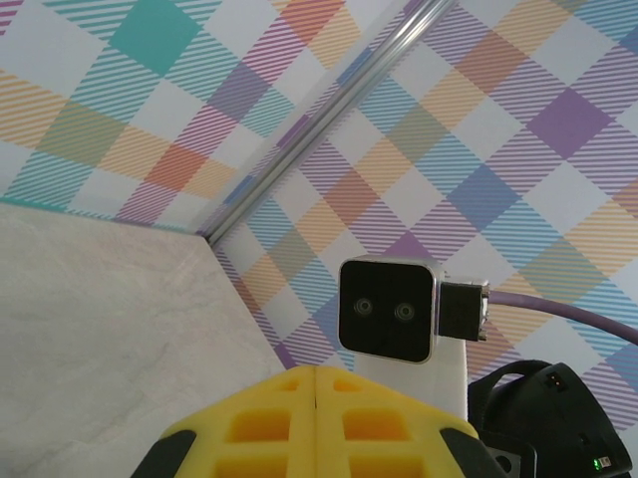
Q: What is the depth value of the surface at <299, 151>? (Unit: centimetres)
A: around 83.5cm
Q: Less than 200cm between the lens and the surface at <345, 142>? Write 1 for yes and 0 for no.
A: 1
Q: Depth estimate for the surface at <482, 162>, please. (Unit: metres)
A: around 0.689m
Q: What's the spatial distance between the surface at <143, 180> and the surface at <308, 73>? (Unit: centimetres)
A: around 35.2cm
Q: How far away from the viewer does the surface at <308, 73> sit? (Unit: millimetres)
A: around 714mm
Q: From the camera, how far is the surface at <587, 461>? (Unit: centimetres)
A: around 18.5cm
